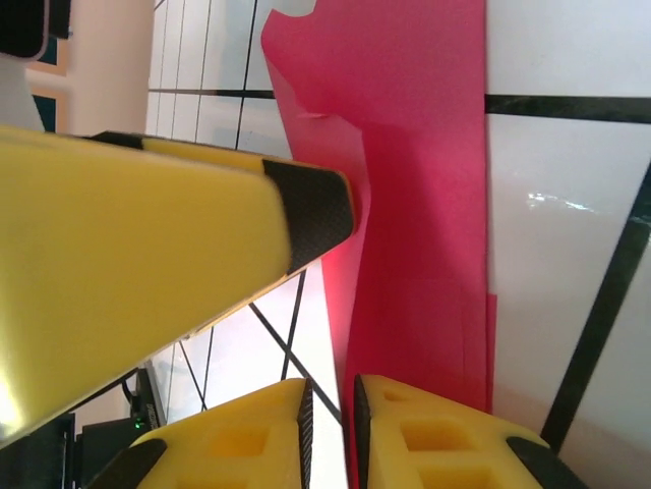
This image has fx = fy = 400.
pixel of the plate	no plate in view
paper (x, y)	column 427, row 204
range the spot at pixel column 369, row 199 to the spot at pixel column 248, row 33	15.5 cm
